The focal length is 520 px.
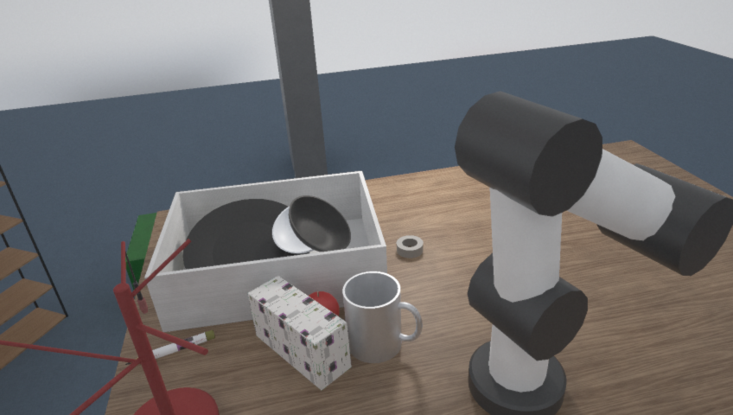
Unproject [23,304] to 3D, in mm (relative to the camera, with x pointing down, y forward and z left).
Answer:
(387, 2064, 1364)

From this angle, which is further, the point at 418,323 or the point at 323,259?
the point at 323,259

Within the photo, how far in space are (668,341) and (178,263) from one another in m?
0.88

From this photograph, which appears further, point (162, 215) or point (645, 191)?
point (162, 215)

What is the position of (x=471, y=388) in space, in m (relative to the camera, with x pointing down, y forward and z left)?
(0.261, 0.746, -0.151)

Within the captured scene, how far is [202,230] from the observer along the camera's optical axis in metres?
1.04

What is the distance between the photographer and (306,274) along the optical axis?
2.916ft

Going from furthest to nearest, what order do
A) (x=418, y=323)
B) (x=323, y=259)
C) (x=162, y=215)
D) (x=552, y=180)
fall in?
(x=162, y=215) > (x=323, y=259) > (x=418, y=323) > (x=552, y=180)

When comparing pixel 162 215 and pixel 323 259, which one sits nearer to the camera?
pixel 323 259

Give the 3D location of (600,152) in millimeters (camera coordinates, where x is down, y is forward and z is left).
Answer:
(-56, 533, -240)

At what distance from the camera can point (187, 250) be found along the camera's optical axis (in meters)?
1.00

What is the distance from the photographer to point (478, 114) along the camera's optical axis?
0.56 meters

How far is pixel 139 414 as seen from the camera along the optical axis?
2.425ft

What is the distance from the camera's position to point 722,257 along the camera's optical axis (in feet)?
3.29

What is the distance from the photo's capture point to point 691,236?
0.58 meters

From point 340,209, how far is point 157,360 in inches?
19.50

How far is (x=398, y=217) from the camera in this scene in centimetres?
119.5

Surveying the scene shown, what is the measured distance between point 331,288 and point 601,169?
0.51 metres

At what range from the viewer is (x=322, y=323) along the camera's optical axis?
76.4 centimetres

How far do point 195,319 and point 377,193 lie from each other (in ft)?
1.85

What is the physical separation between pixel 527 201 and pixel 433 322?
43.2 cm

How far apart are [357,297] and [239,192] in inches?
16.28

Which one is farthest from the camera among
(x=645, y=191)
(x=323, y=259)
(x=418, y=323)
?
(x=323, y=259)
